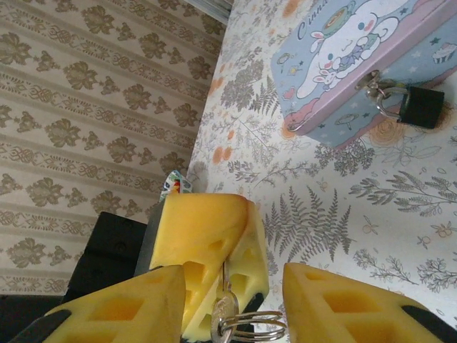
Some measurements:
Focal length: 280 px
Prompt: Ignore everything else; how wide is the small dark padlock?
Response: 31 mm

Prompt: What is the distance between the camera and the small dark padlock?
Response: 234 mm

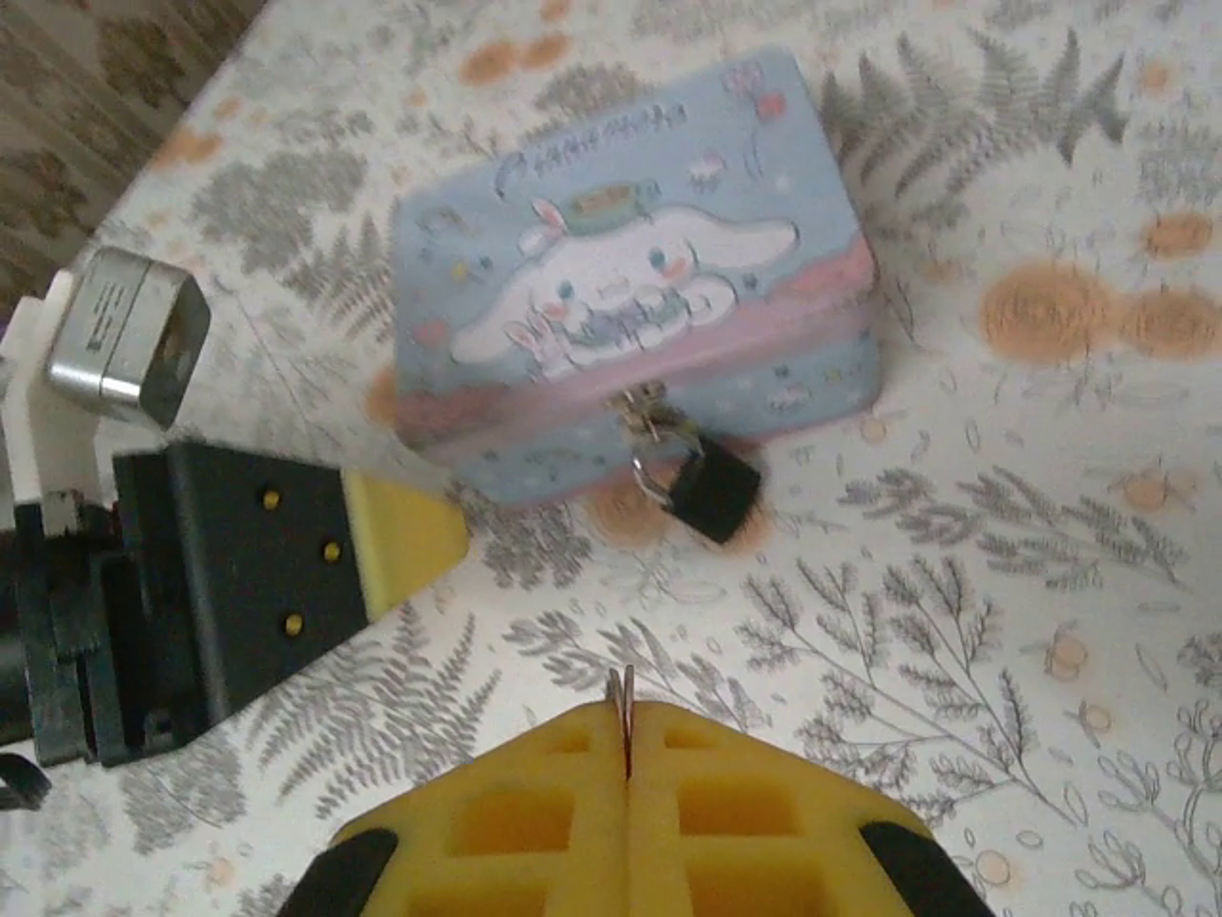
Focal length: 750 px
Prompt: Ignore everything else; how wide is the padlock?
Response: 31 mm

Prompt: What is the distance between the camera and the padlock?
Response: 277 mm

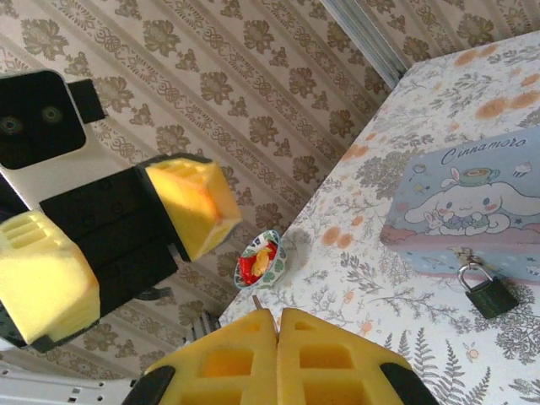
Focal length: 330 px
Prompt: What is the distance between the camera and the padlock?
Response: 295 mm

